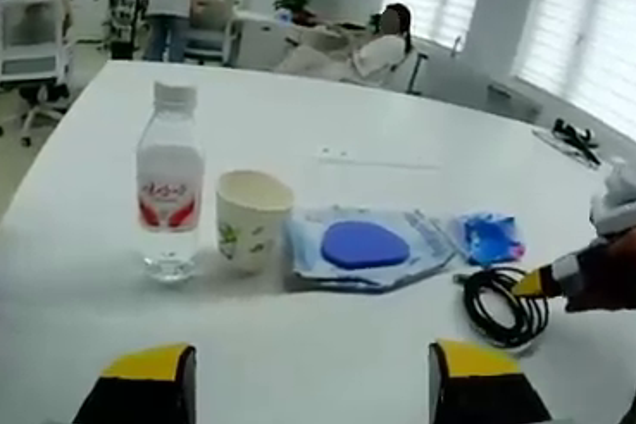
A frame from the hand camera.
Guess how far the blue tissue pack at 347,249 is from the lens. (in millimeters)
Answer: 395
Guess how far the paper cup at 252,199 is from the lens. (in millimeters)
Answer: 319
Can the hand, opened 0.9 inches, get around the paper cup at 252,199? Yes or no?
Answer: No.
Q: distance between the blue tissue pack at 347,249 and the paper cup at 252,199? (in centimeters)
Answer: 13.2
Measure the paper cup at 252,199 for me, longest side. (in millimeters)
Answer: 95
